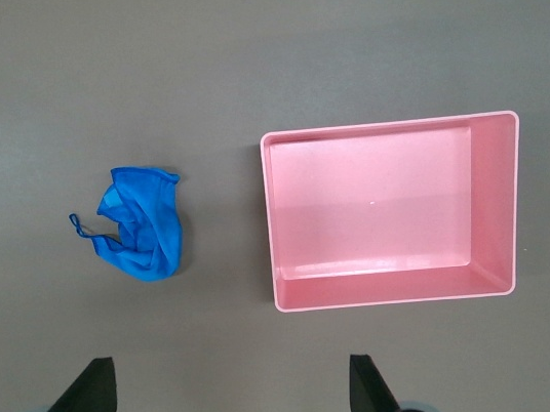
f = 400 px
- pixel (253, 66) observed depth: 58 cm.
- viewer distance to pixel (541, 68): 59 cm.
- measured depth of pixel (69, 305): 64 cm.
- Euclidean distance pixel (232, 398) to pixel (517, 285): 50 cm.
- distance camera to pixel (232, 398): 67 cm.
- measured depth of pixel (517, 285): 64 cm.
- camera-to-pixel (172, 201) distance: 61 cm.
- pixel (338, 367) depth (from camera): 66 cm.
